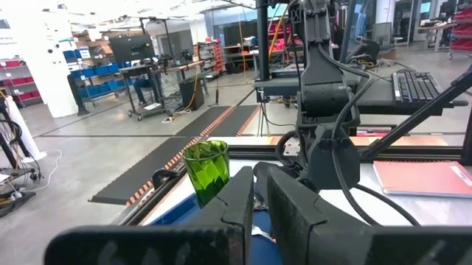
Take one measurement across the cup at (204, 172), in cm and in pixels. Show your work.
Physical size ~ 8.2 cm
Endpoints: (190, 178), (228, 165)
Size in pixels = sqrt((228 - 190)**2 + (178 - 165)**2) = 40 px
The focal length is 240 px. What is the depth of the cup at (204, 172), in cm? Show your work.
Distance from the camera = focal length * physical size / size in pixels = 240 * 8.2 / 40 = 49.2 cm
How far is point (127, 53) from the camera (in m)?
4.213
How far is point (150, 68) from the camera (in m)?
4.462
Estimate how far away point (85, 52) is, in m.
5.119
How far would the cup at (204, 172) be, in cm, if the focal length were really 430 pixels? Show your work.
Distance from the camera = focal length * physical size / size in pixels = 430 * 8.2 / 40 = 88.1 cm
